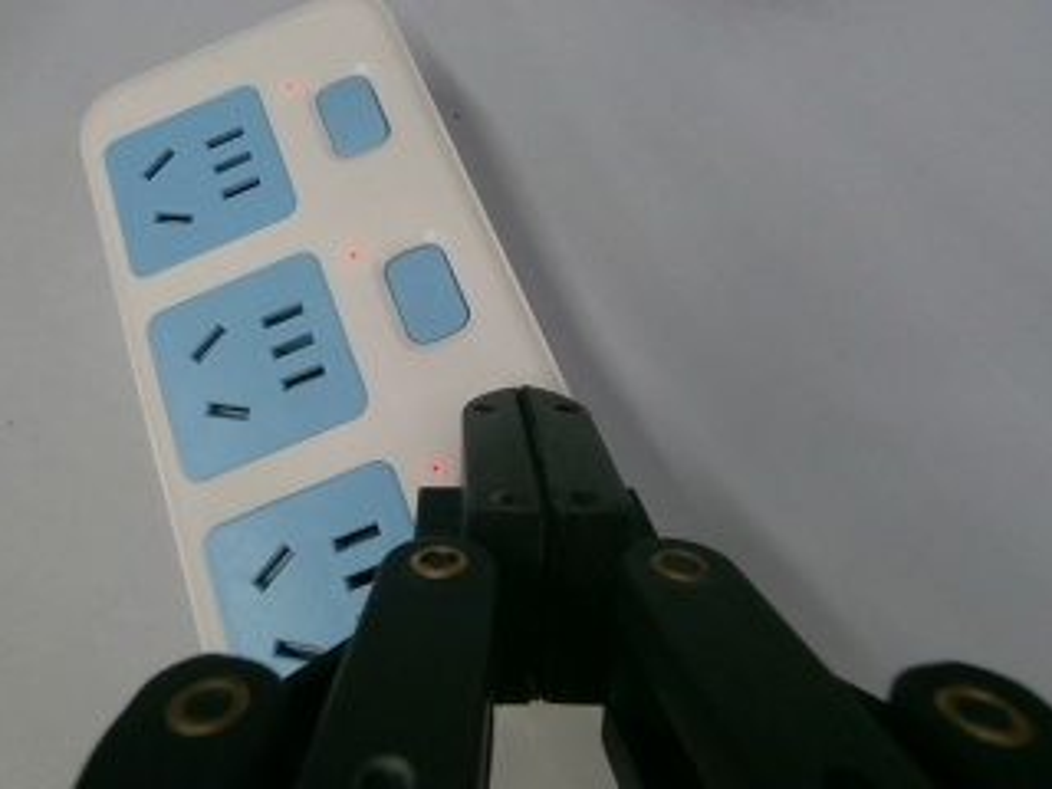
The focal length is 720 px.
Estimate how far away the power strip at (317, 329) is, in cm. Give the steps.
Real span ~ 6.9 cm
Opposite edges: (146, 403), (502, 250)
Apparent span = sqrt((502 - 146)**2 + (403 - 250)**2) = 387 px
Distance from the camera = focal length * real span / apparent span = 720 * 6.9 / 387 = 12.8 cm
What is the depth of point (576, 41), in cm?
16.9
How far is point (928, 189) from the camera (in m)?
0.14
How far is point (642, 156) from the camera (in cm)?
15.8
